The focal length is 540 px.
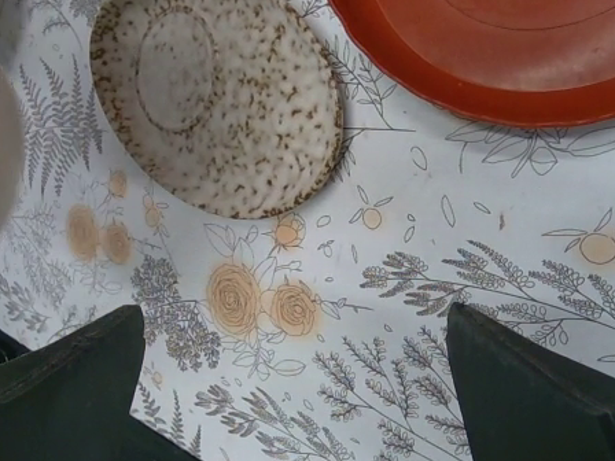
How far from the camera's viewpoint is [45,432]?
0.090m

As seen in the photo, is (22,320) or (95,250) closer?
(95,250)

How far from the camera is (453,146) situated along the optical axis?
0.212 m

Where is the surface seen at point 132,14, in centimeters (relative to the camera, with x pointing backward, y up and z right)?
(-30.5, 12.2, -9.9)

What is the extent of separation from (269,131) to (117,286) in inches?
6.61

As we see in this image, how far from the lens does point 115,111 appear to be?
311 millimetres

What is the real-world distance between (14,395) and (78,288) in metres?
0.324

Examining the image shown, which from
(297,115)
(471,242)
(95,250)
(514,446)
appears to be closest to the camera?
(514,446)

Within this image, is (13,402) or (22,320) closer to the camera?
(13,402)

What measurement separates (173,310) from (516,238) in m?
0.205

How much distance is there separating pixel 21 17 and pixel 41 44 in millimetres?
36

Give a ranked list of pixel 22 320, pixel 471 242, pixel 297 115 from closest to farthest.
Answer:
pixel 471 242 < pixel 297 115 < pixel 22 320

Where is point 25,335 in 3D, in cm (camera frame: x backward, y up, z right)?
(-44.0, -8.7, -23.5)

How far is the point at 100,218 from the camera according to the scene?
1.174ft

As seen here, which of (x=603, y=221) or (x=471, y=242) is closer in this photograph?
(x=603, y=221)

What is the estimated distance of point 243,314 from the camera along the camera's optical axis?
11.35 inches

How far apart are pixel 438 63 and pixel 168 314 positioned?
0.697 ft

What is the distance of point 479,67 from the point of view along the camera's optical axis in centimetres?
20.1

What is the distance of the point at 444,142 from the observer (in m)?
0.214

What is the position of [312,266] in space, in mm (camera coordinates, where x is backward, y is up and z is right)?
(-259, -18, 2)

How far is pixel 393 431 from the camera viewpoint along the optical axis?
24.0 centimetres

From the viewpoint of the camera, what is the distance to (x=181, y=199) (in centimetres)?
28.6

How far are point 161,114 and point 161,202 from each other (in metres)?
0.051
